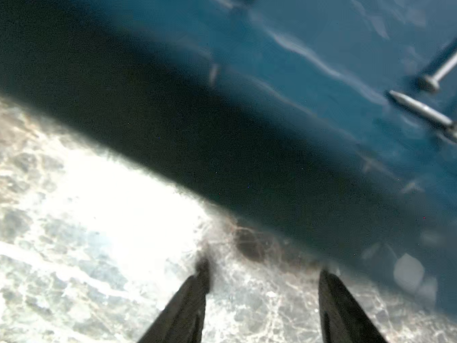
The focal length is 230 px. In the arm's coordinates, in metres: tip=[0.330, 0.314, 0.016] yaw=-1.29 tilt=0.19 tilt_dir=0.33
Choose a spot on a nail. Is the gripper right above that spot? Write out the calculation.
Nail: at (429, 80)
Going straight down, the gripper lands at: (261, 279)
Gap right in the image: about 0.051 m
Gap up in the image: about 0.077 m
Image right, in the arm's axes = (cos(yaw), sin(yaw)) = (cos(-1.29), sin(-1.29)) = (0.277, -0.961)
Image up, in the arm's axes = (-sin(yaw), cos(yaw)) = (0.961, 0.277)
Move = gap right * image right + gap up * image up = 0.051 * (0.277, -0.961) + 0.077 * (0.961, 0.277) = (0.088, -0.028) m
Target = tip + move = (0.330, 0.314) + (0.088, -0.028) = (0.418, 0.286) m
Length of the move = sqrt(0.088^2 + (-0.028)^2) = 0.092 m
Lined up (within 0.02 m)? 0.092 >= 0.02, so no
